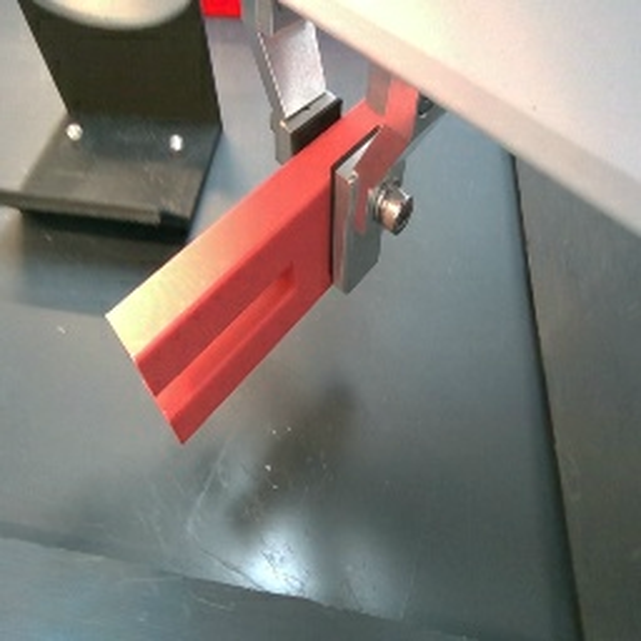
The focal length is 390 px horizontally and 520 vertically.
**I'd like to know which is nearer the camera: the surface at <271, 411> or the surface at <46, 93>.**
the surface at <271, 411>

**I'd like to know which is nearer the camera: the surface at <174, 251> or the surface at <469, 592>.**
the surface at <469, 592>

**I'd like to know which is nearer the camera: the surface at <41, 399> or the surface at <61, 106>.**
the surface at <41, 399>

**How far is the surface at <111, 346> from where the picture was taken (millimetres)?**
about 214 mm

**I need the actual distance from the surface at <41, 399> to the surface at <174, 251>, not the on-screen one. Report lengths in millimetres.**
about 93 mm

**Roughly how far is the surface at <111, 346> from the surface at <469, 592> in the actual scene (millimetres)?**
about 198 mm

**How far apart are the surface at <61, 106> and the surface at <46, 93> in real space, point to point (millimetres)?**
about 21 mm

